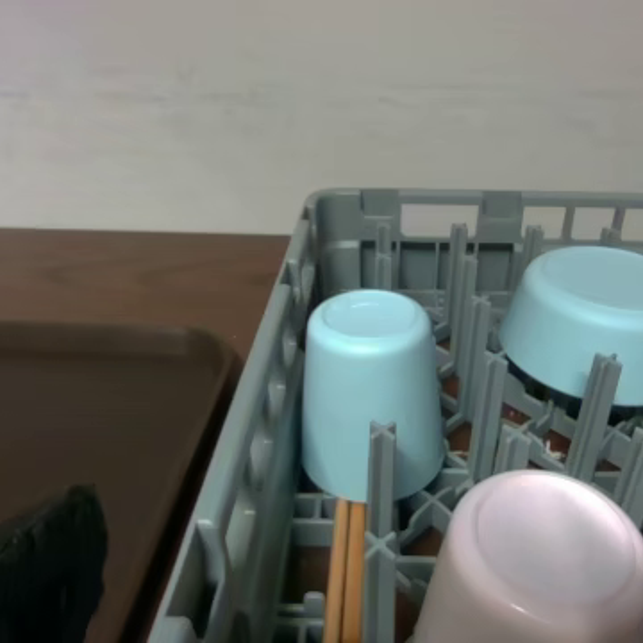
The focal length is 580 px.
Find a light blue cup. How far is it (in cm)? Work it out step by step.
Pixel: (368, 367)
Opposite edges: (304, 395), (438, 395)
Span in pixels = 438 - 304 = 134 px
True span ~ 6.3 cm
Depth = focal length * true span / span in pixels = 580 * 6.3 / 134 = 27.3 cm
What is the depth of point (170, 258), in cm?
57.0
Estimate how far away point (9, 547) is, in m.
0.072
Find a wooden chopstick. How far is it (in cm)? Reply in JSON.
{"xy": [336, 577], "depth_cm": 24.7}
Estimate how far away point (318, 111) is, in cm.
55.5
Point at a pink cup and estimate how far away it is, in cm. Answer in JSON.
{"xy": [543, 570], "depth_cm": 15.2}
